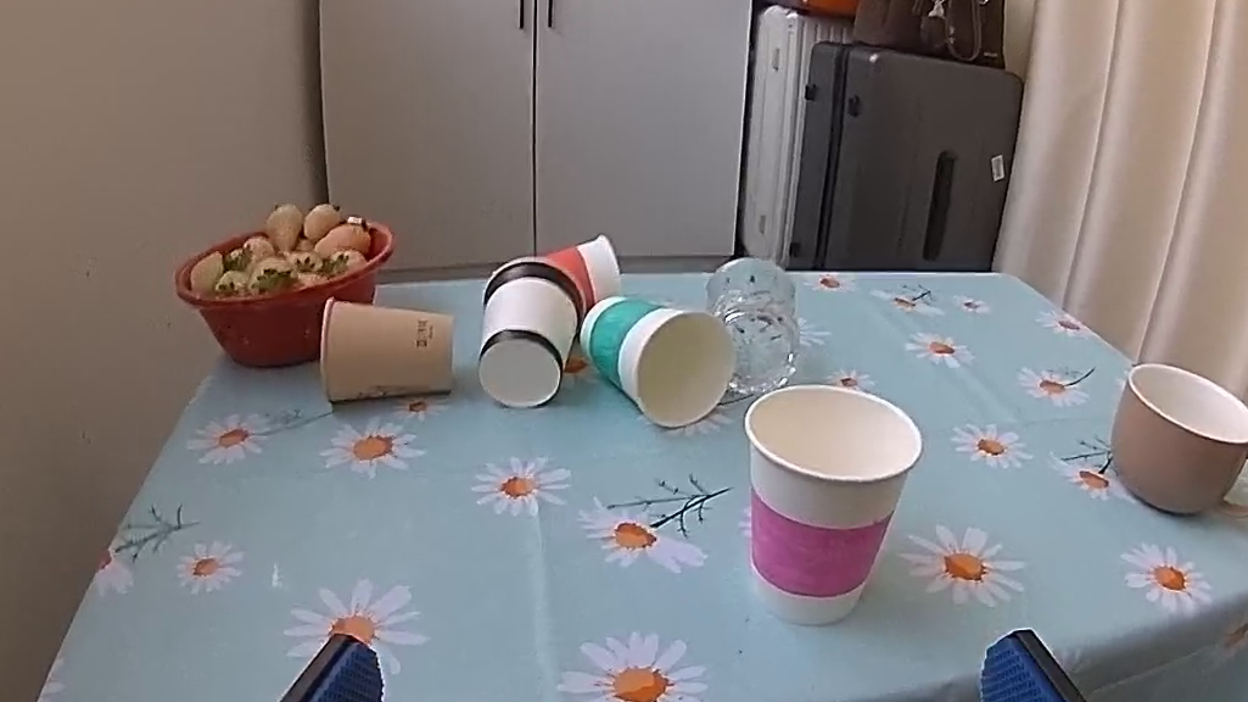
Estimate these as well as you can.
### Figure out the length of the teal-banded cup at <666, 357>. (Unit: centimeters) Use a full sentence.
In the real world, the longest dimension of the teal-banded cup at <666, 357> is about 10.4 centimeters.

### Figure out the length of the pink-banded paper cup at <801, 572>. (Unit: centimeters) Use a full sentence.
In the real world, the longest dimension of the pink-banded paper cup at <801, 572> is about 10.5 centimeters.

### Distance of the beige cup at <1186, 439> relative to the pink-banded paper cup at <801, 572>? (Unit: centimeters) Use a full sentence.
The distance from the pink-banded paper cup at <801, 572> to the beige cup at <1186, 439> is 26.4 centimeters.

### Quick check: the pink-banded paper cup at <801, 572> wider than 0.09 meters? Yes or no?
No.

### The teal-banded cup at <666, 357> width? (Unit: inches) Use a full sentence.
The real-world width of the teal-banded cup at <666, 357> is close to 2.6 inches.

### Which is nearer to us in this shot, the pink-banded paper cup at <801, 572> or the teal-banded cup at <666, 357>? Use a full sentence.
The pink-banded paper cup at <801, 572> and the teal-banded cup at <666, 357> differ in depth, and the closer of them is the pink-banded paper cup.

